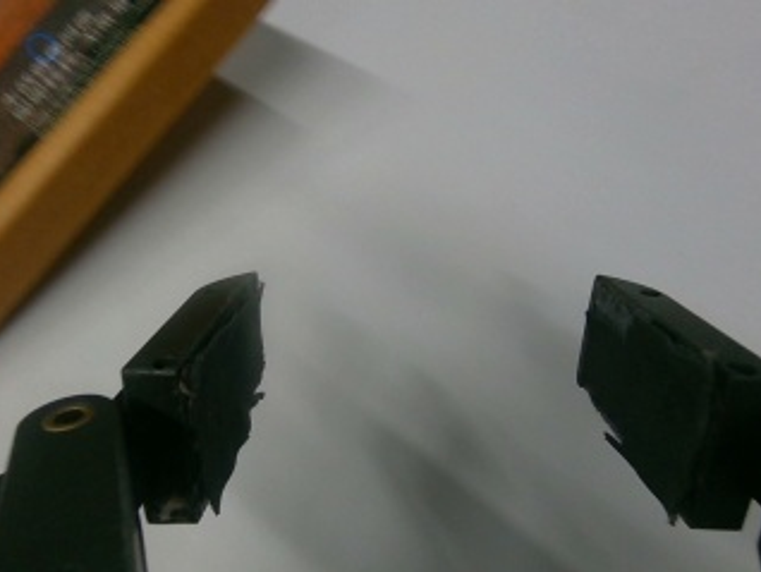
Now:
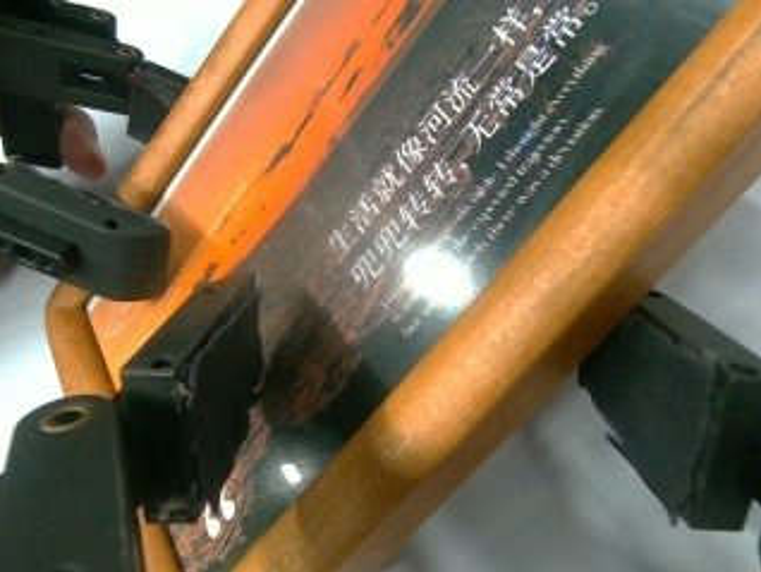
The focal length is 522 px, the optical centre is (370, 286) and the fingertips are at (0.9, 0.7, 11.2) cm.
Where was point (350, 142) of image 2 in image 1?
[27, 46]
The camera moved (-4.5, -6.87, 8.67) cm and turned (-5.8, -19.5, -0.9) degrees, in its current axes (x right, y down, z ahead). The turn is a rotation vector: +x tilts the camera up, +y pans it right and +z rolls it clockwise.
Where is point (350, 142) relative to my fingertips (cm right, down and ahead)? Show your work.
In image 1: (27, 46)
Lens distortion: small
Corrected for the turn = (27, 46) rotated by (5.8, 19.5, 0.9) degrees = (235, 15)
Shift in y = 15 - 142 = -127 px
Pixels from centre = 15 - 286 = -271 px
Depth = (focal length × move down - pixels from centre × move ahead) / shift = (522 × (-6.87) - (-271) × 8.67) / (-127) = (-3586.14 - (-2349.57)) / (-127) = -1236.57 / (-127) = 9.7 cm
Right of the camera = (x - centre x) × depth / focal length = (350 - 370) × 9.7 / 522 = -0.4 cm
Down from the camera = (y - centre y) × depth / focal length = (142 - 286) × 9.7 / 522 = -2.7 cm
Offset = (right, down, depth) - fingertips = (-0.4, -2.7, 9.7) - (0.9, 0.7, 11.2) = (-1.3, -3.4, -1.5) cm
Between the fingers? no
